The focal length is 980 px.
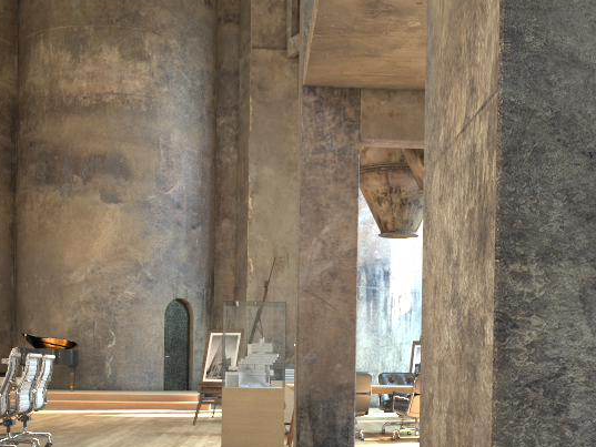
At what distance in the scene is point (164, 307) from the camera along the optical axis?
78.2ft

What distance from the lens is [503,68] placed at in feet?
8.52

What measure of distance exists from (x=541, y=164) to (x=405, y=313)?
2199 centimetres

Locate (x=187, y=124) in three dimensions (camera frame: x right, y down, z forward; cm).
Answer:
(-272, -237, 2490)

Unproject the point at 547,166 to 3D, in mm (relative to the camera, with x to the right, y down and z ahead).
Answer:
(646, -144, 2564)

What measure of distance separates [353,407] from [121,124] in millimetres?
15395

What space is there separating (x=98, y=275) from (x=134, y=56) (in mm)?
5309

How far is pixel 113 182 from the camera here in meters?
23.8

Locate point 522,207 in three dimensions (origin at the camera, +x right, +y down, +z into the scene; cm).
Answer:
(58, -4, 255)

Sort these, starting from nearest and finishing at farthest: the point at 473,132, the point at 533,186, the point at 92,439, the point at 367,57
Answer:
1. the point at 533,186
2. the point at 473,132
3. the point at 367,57
4. the point at 92,439

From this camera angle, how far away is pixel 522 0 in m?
2.62

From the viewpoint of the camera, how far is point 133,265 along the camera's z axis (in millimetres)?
23638

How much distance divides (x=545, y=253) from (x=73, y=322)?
71.5 feet

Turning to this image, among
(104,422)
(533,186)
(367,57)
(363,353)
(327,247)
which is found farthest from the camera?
(363,353)

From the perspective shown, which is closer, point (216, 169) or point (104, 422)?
point (104, 422)

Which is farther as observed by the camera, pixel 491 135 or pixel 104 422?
pixel 104 422

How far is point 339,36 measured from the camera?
29.5 ft

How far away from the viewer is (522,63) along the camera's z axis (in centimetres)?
260

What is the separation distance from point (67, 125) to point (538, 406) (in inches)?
893

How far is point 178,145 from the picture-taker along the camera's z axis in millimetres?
24618

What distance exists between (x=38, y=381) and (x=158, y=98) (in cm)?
1476

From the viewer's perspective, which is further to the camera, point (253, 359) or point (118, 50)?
point (253, 359)

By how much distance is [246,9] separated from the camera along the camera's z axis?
26.1 metres
